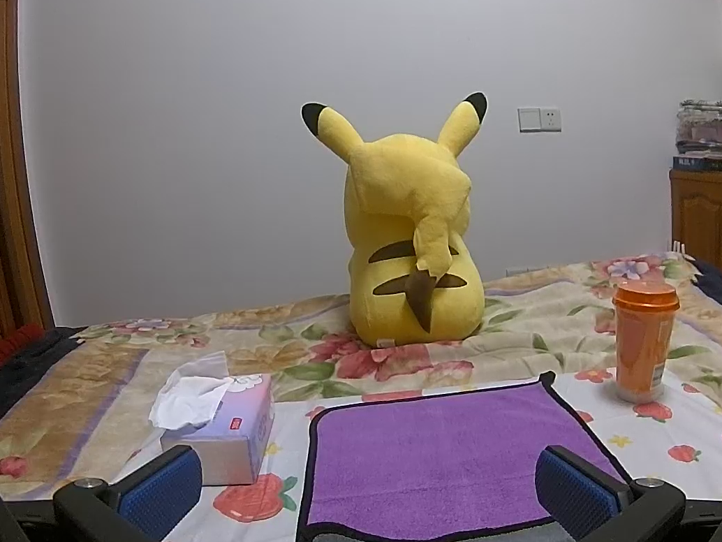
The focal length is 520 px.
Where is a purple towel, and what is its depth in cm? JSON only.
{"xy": [435, 465], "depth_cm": 48.7}
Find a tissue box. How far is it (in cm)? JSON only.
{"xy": [229, 446], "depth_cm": 47.0}
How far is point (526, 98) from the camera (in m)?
1.736
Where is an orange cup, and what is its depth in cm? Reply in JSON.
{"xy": [644, 304], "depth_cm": 52.1}
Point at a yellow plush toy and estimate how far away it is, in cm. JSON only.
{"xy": [415, 279], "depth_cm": 81.0}
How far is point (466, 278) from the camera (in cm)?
88.0
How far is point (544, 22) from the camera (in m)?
1.641
